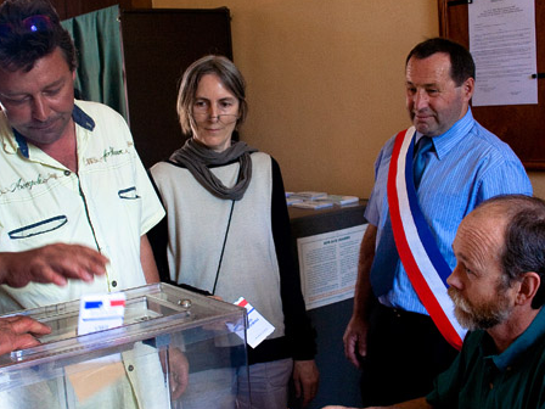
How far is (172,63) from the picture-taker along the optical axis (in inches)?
141

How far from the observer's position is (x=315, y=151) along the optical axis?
3.39 metres

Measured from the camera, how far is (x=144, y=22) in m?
3.50

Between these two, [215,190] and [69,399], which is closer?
[69,399]

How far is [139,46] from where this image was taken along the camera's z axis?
350 centimetres

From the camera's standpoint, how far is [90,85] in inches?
146

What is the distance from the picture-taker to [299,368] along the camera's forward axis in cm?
209

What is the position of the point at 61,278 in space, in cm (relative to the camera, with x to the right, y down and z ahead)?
(-33, 12, 111)

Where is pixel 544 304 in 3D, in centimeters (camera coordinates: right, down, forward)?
(49, 18, 129)

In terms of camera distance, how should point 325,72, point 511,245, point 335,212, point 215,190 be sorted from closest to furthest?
point 511,245 → point 215,190 → point 335,212 → point 325,72

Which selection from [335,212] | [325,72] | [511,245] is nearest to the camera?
[511,245]

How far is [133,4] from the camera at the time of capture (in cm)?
435

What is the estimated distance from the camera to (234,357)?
4.16ft

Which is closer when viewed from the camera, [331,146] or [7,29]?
[7,29]

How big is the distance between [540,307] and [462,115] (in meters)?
0.91

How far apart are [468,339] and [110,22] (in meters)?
2.62

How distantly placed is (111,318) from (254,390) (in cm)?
100

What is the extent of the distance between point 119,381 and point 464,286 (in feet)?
2.12

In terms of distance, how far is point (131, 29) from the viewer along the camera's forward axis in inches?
136

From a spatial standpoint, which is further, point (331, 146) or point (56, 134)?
point (331, 146)

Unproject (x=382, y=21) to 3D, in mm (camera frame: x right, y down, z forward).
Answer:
(454, -756, 2940)

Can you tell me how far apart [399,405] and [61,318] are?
724 mm

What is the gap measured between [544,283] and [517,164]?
0.74 meters
